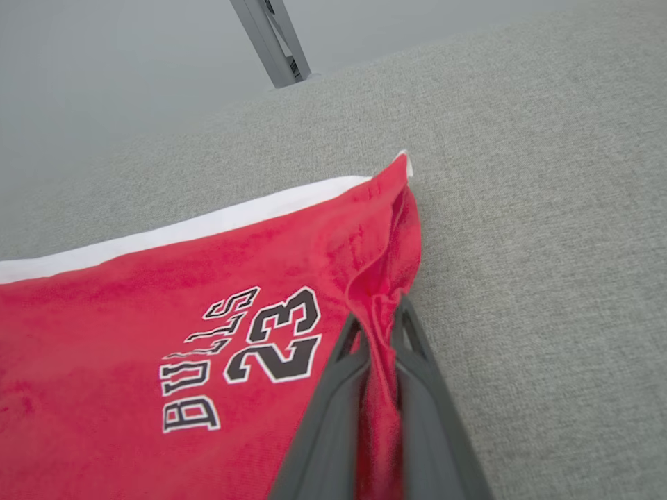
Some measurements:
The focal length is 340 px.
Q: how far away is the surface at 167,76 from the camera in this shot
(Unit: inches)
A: The depth is 23.7in.
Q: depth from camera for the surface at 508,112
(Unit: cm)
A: Somewhere near 19.7cm.
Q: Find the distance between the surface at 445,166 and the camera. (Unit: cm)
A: 18.3cm or so.
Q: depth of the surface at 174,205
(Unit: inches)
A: Its depth is about 9.9in.
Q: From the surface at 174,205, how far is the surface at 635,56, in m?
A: Roughly 0.313m.
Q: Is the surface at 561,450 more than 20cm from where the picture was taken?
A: No.
